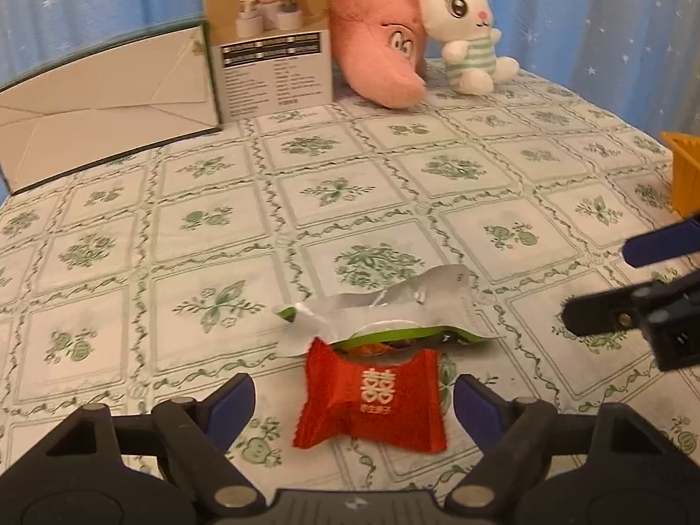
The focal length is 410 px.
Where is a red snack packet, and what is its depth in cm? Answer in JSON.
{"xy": [391, 405], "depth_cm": 15.8}
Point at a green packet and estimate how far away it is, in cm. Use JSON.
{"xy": [433, 302], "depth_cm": 20.8}
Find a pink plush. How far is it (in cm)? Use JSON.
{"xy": [376, 25], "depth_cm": 40.7}
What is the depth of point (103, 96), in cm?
32.3
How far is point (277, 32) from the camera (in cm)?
36.8
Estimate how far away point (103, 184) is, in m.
0.33
